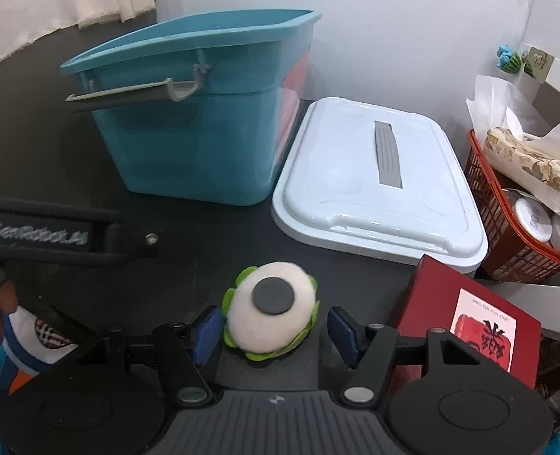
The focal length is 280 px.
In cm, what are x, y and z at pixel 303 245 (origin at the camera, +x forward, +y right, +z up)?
(22.2, 1.9, -1.4)

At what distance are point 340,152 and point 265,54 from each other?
15.0 centimetres

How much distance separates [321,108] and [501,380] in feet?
1.19

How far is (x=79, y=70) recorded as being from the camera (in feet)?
0.48

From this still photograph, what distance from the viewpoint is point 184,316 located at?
0.18m

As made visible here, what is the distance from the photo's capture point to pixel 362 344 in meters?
0.09

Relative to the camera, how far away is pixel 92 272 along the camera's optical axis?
0.20 m

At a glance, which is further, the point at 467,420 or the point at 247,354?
the point at 247,354

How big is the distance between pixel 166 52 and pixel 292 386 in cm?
21.2

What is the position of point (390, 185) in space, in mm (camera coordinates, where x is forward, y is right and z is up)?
(244, 101, 39)

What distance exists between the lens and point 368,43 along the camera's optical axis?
0.36m

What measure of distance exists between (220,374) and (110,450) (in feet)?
0.43

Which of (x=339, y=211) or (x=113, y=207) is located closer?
(x=339, y=211)

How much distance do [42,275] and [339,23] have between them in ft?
1.65

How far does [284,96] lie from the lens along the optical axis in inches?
8.36

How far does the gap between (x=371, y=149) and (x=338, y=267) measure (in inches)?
5.82

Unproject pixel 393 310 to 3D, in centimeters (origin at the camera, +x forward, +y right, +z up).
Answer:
(18.3, 8.0, -5.8)

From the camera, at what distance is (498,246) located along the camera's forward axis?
0.740ft

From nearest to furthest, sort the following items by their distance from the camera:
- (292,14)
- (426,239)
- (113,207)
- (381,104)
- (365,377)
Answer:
(365,377) → (426,239) → (113,207) → (292,14) → (381,104)

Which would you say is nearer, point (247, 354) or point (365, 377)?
point (365, 377)

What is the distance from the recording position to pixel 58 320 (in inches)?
6.95

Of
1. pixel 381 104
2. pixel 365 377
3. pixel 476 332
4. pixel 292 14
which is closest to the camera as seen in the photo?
pixel 365 377

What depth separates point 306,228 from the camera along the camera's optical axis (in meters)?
0.22
